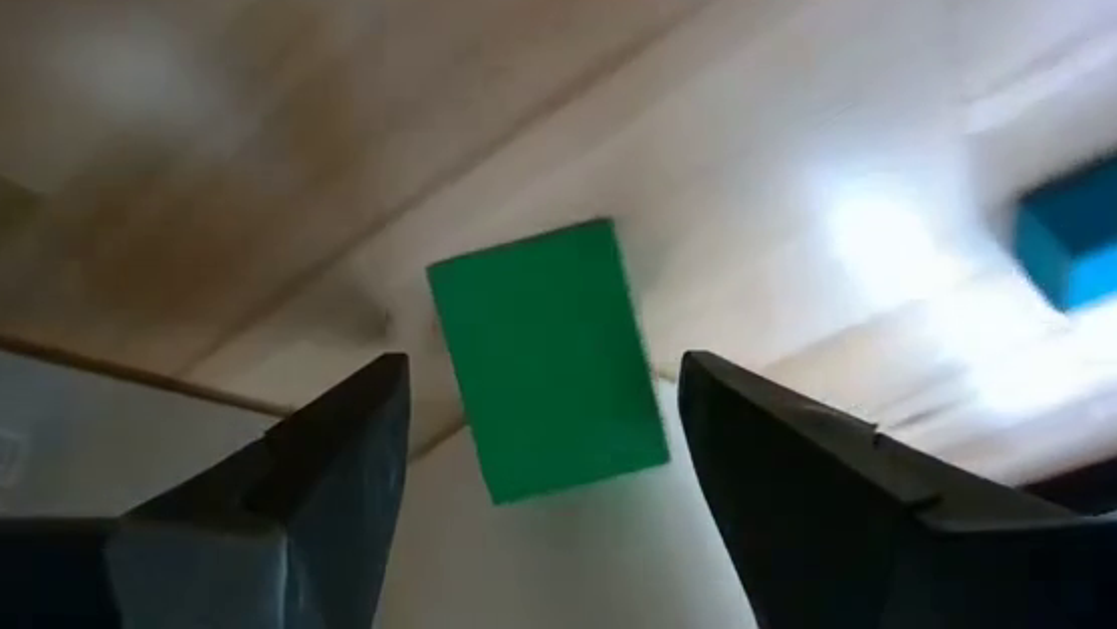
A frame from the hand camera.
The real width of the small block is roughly one inch.
